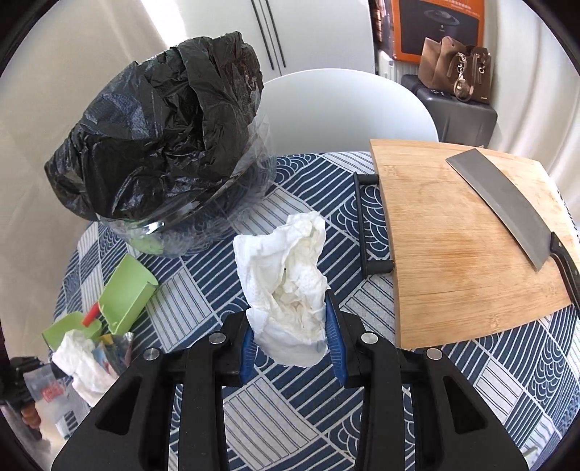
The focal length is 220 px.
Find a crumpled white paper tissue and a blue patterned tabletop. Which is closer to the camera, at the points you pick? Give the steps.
Crumpled white paper tissue: at (286, 294), depth: about 9.8 cm
Blue patterned tabletop: at (297, 417), depth: about 13.9 cm
Comparison: 9.8 < 13.9
Answer: crumpled white paper tissue
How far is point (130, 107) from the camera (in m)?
0.08
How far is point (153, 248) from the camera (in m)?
0.20
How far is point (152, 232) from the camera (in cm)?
17.5
